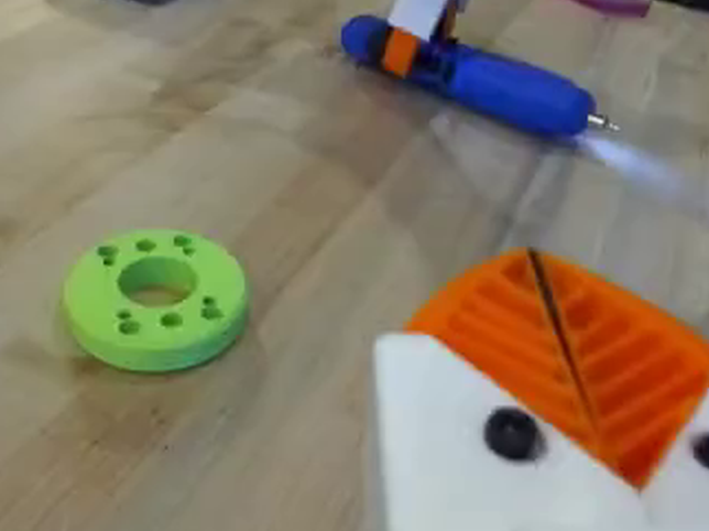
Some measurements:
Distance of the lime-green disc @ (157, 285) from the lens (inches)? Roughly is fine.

16in.

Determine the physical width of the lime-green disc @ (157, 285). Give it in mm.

I'd say 86mm.

